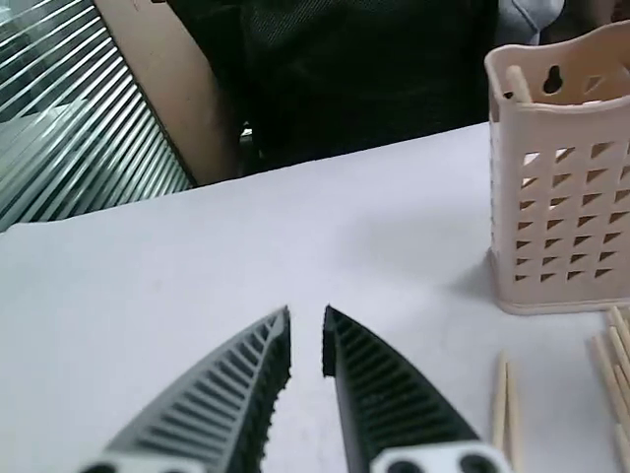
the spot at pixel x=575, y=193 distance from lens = 0.242 meters
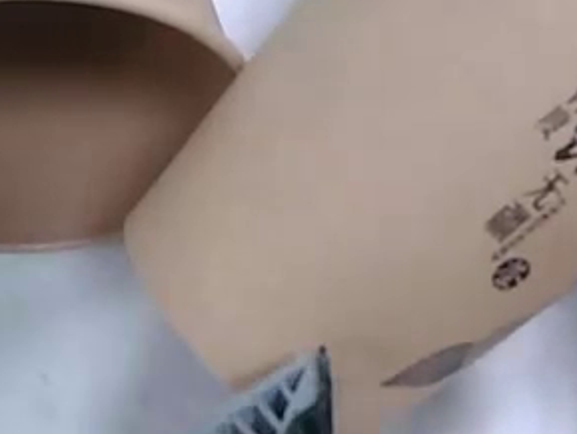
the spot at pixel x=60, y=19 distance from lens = 0.203 meters
